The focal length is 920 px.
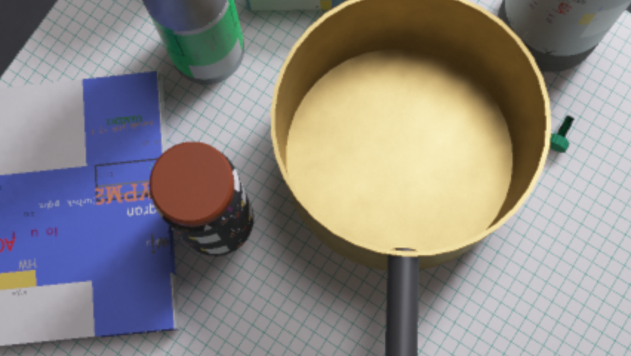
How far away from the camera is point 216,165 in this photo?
623 millimetres

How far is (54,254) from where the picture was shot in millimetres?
740

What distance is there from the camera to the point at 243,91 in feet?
2.592

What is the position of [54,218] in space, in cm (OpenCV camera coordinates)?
(-21.4, 3.3, 74.7)

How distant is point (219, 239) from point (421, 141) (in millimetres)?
199

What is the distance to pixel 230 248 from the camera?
0.734 meters

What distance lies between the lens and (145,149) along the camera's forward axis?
758 millimetres

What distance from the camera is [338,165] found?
0.770 metres

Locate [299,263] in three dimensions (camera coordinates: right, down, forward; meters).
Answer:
(-0.013, 0.070, 0.756)

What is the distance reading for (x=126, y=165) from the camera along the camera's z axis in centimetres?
75.5

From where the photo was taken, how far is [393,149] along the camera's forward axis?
0.772 m

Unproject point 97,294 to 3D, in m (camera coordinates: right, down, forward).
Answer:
(-0.175, 0.093, 0.732)

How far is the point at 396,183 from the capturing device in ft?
2.512
